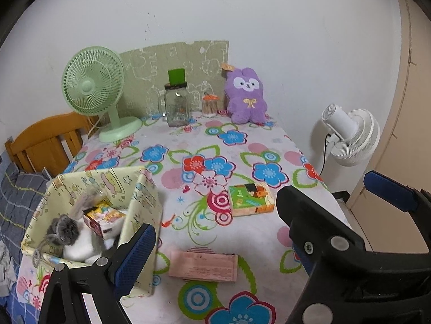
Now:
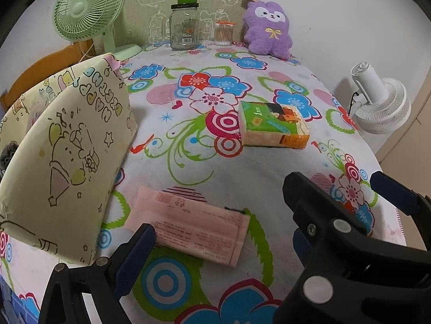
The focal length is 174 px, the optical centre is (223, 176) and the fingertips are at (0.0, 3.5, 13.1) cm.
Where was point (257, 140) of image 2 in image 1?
[241, 213]
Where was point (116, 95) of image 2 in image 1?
[152, 194]
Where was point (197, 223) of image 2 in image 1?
[211, 264]
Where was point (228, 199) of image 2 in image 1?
[227, 250]
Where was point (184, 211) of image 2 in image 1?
[203, 259]
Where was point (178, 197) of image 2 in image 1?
[198, 253]
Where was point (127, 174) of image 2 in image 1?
[164, 241]
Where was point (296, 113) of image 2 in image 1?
[265, 188]
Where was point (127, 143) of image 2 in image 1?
[159, 221]
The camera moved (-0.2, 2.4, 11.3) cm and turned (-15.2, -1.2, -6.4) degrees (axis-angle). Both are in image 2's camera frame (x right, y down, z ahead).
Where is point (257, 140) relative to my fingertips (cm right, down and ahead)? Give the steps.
Match in image 1: (241, 213)
Lens distortion: too large to triangulate
Depth ≈ 16.5 cm
Right of the camera ≈ 3.4 cm
Down from the camera ≈ -3.5 cm
From the fingertips = (right, down, depth) - fingertips = (3.4, -3.5, 16.5) - (0.0, 3.5, 13.1) = (3.4, -7.0, 3.4) cm
Between the fingers? no
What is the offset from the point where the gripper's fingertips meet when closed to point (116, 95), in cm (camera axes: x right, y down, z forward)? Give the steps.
Match in image 1: (152, 194)
Lens distortion: too large to triangulate
Depth ≈ 11.7 cm
Right of the camera ≈ -9.3 cm
Down from the camera ≈ -7.1 cm
From the fingertips = (right, down, depth) - fingertips = (-9.3, -7.1, 11.7) - (0.0, 3.5, 13.1) = (-9.3, -10.6, -1.4) cm
Between the fingers? no
